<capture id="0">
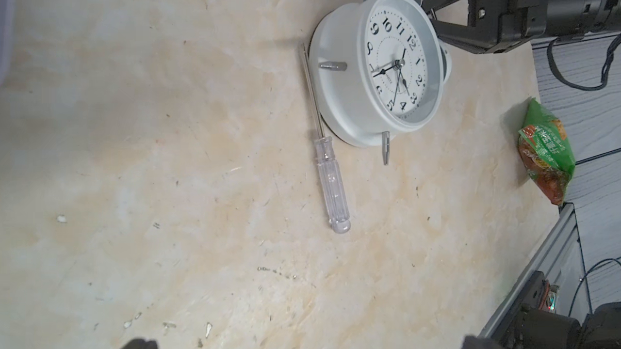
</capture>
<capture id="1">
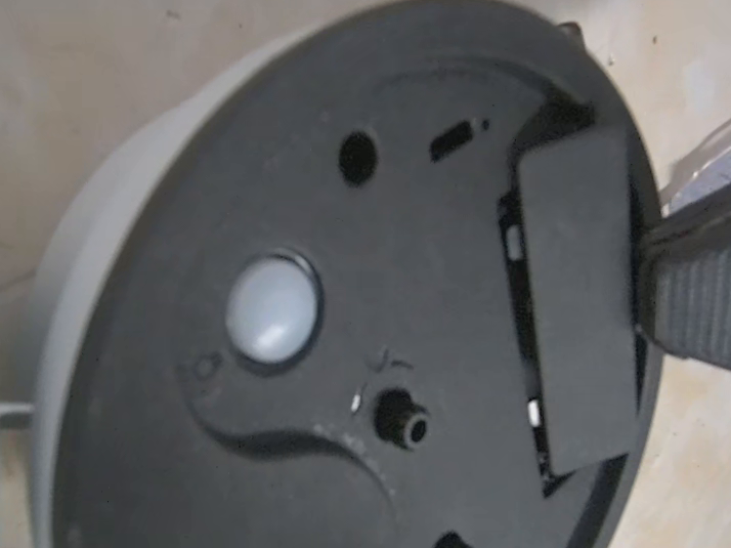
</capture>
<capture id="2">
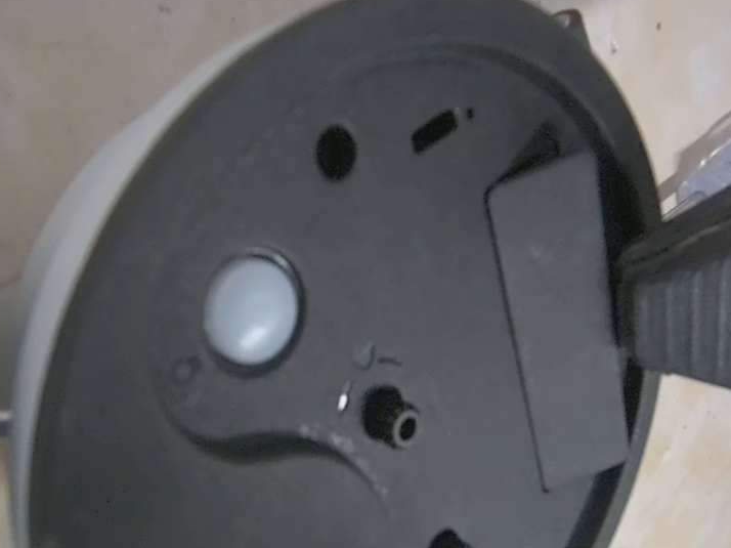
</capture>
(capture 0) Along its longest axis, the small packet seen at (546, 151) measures 13.9 centimeters.
